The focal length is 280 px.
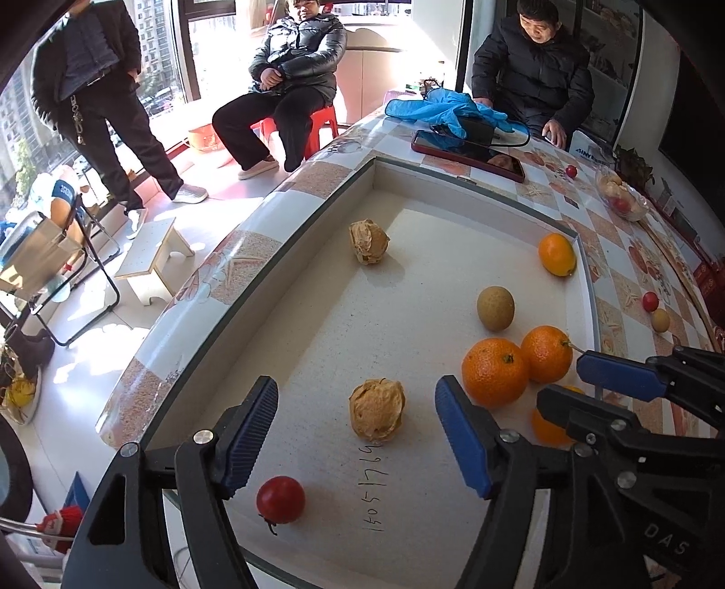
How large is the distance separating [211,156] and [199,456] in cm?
177.9

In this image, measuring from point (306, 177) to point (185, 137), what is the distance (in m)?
1.780

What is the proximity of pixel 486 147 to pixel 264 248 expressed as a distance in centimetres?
38.2

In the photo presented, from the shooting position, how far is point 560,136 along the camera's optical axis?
68.5 centimetres

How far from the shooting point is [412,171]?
0.227 metres

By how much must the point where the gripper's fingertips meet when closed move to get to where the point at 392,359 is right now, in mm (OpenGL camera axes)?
(20, 6, -23)

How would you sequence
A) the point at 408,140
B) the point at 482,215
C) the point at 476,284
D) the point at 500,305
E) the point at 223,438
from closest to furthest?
the point at 223,438, the point at 500,305, the point at 476,284, the point at 482,215, the point at 408,140

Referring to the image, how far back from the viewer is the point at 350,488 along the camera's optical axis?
114mm

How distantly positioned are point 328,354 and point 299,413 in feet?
0.123

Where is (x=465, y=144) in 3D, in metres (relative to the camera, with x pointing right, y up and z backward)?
(0.159, 0.240, -0.332)

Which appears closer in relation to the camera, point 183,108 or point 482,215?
point 482,215

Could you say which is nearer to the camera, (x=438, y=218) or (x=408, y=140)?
(x=438, y=218)

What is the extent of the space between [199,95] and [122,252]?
1.196 m

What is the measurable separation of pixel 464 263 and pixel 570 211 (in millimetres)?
225

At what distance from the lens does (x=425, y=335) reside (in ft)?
0.537

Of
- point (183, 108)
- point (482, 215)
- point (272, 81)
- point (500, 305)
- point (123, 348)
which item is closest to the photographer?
point (500, 305)

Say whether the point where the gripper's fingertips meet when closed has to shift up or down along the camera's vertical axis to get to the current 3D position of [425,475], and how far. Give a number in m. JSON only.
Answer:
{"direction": "down", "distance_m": 0.048}

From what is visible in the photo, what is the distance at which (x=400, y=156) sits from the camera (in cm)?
30.6

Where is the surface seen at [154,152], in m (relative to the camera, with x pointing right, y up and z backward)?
(-0.979, 0.763, -0.926)

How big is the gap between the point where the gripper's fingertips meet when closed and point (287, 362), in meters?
0.044

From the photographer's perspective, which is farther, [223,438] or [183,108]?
[183,108]

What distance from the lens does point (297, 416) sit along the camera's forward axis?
134 millimetres

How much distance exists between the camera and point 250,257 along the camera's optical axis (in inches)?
7.65

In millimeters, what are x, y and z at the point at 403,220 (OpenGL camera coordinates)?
(40, 75, -227)

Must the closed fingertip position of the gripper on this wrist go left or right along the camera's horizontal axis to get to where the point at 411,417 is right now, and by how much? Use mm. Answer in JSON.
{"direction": "right", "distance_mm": 29}

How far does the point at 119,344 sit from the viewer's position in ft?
2.436

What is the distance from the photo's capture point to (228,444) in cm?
6.7
